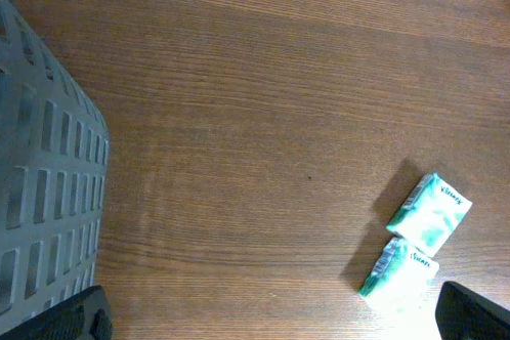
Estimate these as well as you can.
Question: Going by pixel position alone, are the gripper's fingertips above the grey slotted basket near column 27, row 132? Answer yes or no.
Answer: no

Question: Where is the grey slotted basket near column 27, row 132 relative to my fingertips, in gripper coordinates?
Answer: left: 0.111 metres, up: 0.028 metres, forward: 0.072 metres

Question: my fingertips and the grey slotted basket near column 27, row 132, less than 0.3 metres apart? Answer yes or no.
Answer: yes

